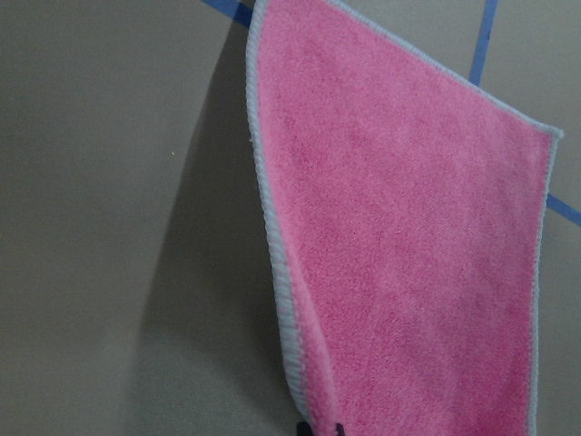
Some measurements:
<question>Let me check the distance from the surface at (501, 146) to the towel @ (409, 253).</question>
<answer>10.8 centimetres</answer>
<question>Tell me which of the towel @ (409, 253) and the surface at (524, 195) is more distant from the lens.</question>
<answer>The surface at (524, 195)</answer>
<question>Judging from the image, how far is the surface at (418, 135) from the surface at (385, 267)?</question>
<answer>8.3 centimetres</answer>
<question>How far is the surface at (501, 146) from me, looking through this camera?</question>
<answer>28.5 centimetres</answer>
